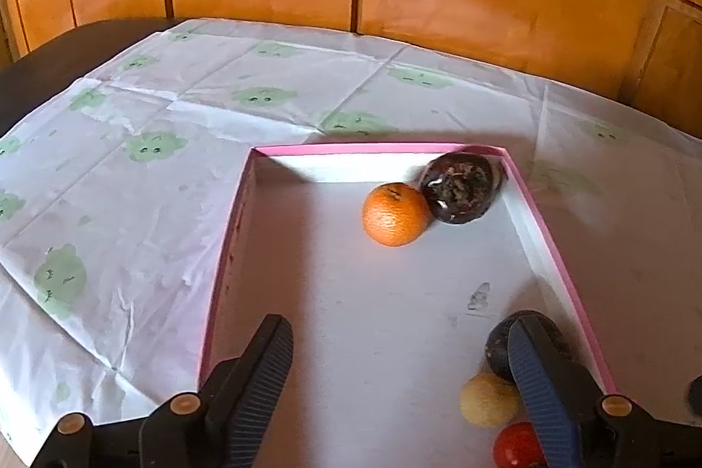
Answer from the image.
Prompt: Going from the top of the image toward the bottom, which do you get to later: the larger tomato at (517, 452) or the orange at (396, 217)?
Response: the larger tomato

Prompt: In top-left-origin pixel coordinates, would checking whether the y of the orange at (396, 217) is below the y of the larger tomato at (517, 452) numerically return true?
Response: yes

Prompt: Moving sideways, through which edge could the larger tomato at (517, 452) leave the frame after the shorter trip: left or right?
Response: right

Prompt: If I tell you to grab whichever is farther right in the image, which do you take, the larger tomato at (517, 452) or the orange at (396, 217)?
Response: the larger tomato

